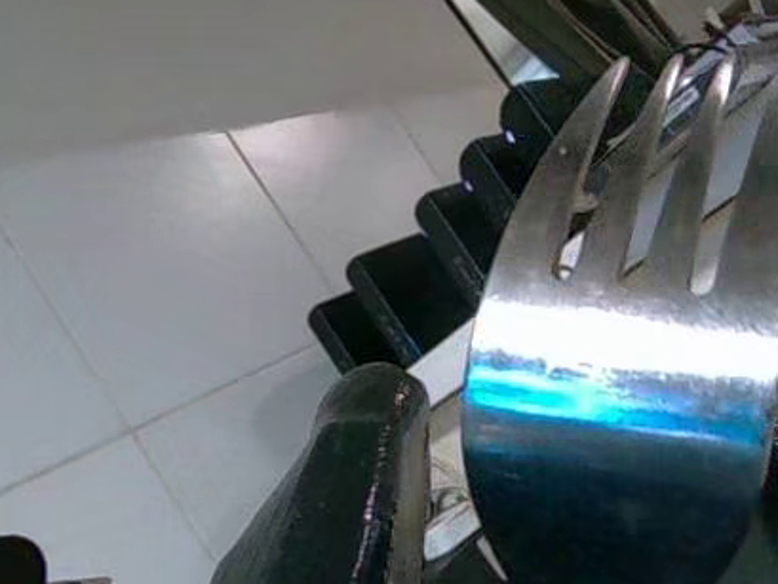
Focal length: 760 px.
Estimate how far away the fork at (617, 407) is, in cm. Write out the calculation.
True size ≈ 2.9 cm
Opposite edges: (466, 384), (771, 431)
Size in pixels = √((771 − 466)² + (431 − 384)²) = 309 px
Distance = focal length × true size / size in pixels = 760 × 2.9 / 309 = 7.1 cm
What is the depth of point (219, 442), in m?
0.751
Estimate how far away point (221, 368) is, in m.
0.788
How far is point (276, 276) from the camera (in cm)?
87.4
